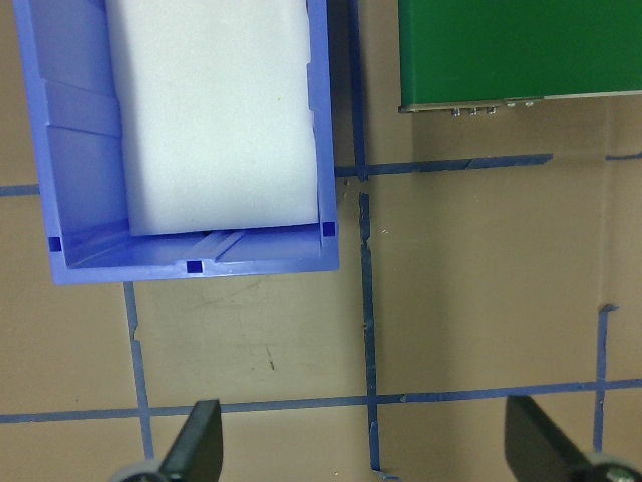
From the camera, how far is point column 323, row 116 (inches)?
Approx. 12.1 inches
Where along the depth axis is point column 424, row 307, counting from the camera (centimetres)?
Approx. 47.0 centimetres
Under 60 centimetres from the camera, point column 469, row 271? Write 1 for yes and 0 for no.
1
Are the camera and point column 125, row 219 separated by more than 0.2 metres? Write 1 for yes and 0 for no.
1
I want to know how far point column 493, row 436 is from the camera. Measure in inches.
Approx. 19.4 inches
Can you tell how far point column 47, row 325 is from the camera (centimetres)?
Approx. 47.8 centimetres
